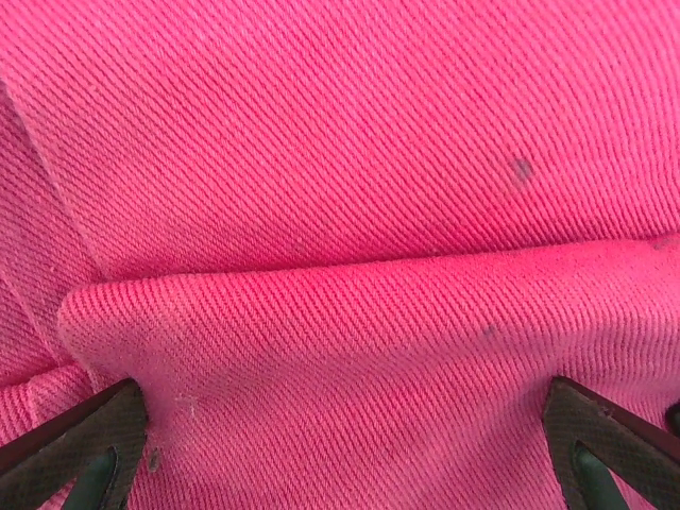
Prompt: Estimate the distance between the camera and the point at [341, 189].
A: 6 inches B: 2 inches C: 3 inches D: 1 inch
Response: C: 3 inches

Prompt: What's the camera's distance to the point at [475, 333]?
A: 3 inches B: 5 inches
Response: A: 3 inches

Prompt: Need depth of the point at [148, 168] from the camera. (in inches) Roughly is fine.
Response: 3 inches

